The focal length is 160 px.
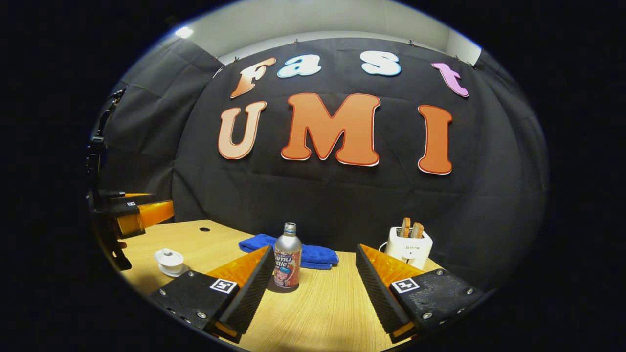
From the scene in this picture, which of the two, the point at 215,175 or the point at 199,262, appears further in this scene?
the point at 215,175

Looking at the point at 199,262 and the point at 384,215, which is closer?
the point at 199,262

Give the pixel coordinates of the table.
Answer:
(323, 308)

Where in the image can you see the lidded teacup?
(169, 260)

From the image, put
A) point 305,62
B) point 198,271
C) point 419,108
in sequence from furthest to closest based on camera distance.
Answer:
point 305,62, point 419,108, point 198,271

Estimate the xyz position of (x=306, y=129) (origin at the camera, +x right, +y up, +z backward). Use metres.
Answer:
(-0.029, 0.215, -0.567)

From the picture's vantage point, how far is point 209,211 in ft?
2.324

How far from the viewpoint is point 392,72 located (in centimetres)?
48.8

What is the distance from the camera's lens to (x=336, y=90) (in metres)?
0.548

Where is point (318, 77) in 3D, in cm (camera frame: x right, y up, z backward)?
(1.6, 52.9, -57.6)

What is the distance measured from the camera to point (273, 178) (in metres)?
0.609

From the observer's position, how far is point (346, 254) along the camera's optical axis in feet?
1.870

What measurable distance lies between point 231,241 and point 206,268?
235 millimetres

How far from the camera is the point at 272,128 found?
610mm

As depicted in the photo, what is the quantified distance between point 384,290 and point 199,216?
3.283 feet

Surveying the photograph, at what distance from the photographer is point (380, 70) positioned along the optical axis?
0.503 meters

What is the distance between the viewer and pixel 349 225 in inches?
21.85

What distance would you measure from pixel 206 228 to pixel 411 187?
89.6 centimetres

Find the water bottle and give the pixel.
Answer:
(287, 259)

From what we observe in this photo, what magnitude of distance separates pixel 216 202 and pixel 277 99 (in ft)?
2.101
